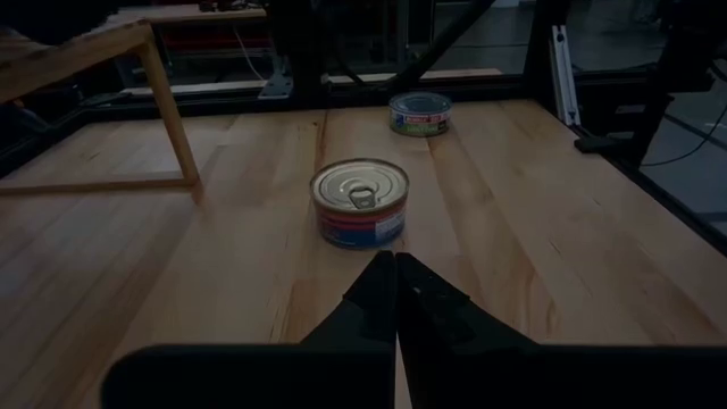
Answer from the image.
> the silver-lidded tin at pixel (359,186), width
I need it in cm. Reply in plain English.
To grasp the silver-lidded tin at pixel (359,186), the gripper must open about 7.3 centimeters.
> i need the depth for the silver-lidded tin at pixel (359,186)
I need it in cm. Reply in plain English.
The camera sees the silver-lidded tin at pixel (359,186) at a depth of 30.9 centimeters.
